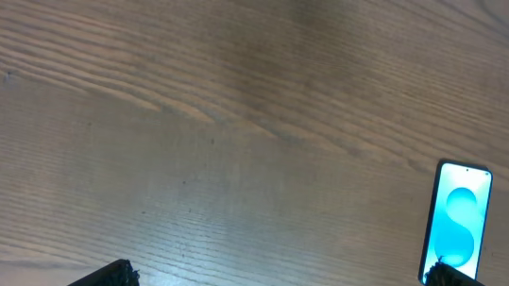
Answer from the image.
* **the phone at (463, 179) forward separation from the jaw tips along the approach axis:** 273 millimeters
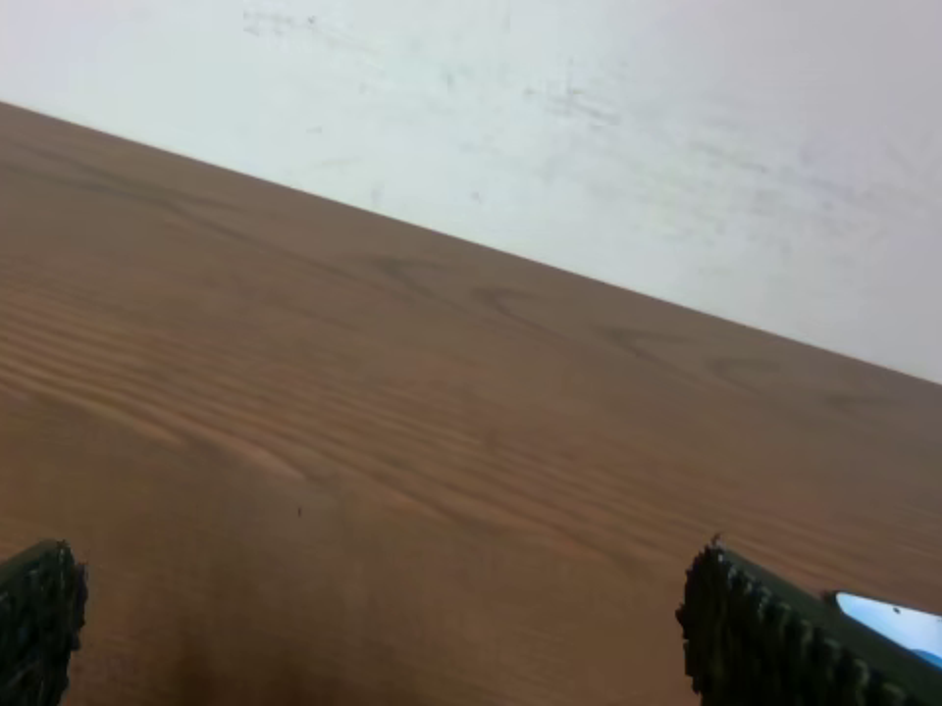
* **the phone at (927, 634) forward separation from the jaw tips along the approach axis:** 158 millimeters
